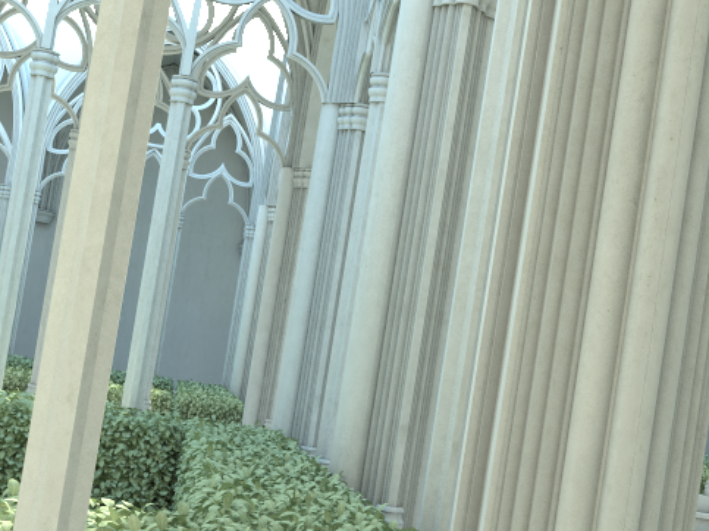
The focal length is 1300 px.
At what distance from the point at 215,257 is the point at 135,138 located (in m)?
25.8

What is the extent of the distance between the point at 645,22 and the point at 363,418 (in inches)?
165

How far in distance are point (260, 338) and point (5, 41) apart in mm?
10986

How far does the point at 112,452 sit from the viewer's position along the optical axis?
11284 millimetres

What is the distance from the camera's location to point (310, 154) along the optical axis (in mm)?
17040

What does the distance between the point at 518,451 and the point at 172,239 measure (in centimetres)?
1325

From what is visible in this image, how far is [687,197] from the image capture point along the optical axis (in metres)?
4.01

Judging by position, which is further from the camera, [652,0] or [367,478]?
[367,478]

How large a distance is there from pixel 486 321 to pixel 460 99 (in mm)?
3508

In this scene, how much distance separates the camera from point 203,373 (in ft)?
96.6

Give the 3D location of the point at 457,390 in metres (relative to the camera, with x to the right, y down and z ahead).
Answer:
(0.50, 0.61, 6.25)

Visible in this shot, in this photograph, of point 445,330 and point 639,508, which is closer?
point 639,508

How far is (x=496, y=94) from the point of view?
6395 mm

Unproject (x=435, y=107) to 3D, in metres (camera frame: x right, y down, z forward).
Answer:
(0.49, -0.94, 7.83)

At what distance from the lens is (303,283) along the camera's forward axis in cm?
1244

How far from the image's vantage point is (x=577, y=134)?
4110 millimetres

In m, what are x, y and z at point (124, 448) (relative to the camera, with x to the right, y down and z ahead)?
(-1.94, 1.55, 11.10)

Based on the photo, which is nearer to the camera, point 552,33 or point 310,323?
point 552,33

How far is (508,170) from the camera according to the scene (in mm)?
4573

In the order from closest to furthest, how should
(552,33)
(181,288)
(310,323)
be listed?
(552,33) < (310,323) < (181,288)

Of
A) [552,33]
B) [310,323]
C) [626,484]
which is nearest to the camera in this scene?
[626,484]

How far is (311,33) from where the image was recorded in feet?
56.0

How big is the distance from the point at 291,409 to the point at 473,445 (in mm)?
7950
